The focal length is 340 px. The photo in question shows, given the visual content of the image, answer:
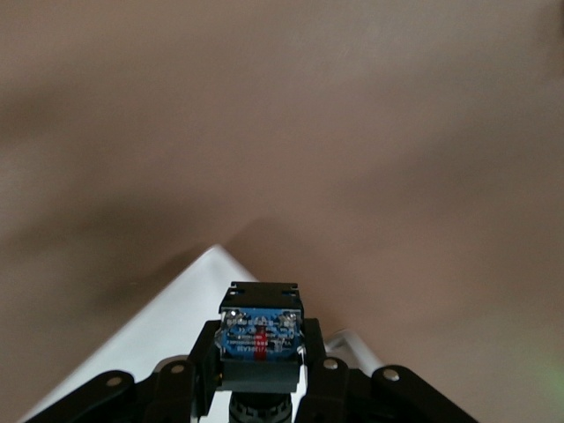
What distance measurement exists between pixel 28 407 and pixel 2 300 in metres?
0.136

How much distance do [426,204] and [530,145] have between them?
0.139 m

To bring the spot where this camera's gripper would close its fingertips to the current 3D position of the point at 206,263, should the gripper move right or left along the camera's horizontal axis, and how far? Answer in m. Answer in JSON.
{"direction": "left", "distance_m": 0.075}

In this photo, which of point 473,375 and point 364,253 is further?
point 473,375

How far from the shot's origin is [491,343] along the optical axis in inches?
18.01

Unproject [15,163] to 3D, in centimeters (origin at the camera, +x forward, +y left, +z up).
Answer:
(33.5, 26.7, 4.9)

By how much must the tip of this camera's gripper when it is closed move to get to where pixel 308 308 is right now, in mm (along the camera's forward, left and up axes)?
(248, -41, -56)

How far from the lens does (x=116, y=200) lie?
35.5cm

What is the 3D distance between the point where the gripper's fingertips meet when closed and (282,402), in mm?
31

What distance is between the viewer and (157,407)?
8.9 cm

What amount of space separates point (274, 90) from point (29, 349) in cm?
39.5

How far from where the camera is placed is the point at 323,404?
0.292 feet

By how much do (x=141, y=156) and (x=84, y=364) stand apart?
0.835ft

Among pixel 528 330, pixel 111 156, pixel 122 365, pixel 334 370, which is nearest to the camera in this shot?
pixel 334 370

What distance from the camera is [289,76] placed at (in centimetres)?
34.5

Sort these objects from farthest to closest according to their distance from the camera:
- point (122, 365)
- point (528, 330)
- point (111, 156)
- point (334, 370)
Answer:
point (528, 330)
point (122, 365)
point (111, 156)
point (334, 370)

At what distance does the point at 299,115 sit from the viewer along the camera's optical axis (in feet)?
1.164

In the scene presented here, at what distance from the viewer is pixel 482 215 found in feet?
1.336

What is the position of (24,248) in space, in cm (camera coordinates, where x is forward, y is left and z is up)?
(35.5, 27.3, -3.7)

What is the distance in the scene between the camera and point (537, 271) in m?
0.437

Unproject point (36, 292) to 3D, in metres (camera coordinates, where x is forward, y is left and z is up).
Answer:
(0.368, 0.270, -0.086)

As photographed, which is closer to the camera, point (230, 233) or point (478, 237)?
point (230, 233)

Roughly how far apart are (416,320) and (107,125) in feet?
1.385

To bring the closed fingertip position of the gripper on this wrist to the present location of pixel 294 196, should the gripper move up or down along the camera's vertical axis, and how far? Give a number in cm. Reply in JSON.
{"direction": "up", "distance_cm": 7.7}

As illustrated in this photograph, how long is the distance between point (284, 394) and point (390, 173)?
11.14 inches

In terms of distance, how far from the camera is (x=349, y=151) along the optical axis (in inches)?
14.57

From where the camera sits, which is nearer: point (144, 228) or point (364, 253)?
point (144, 228)
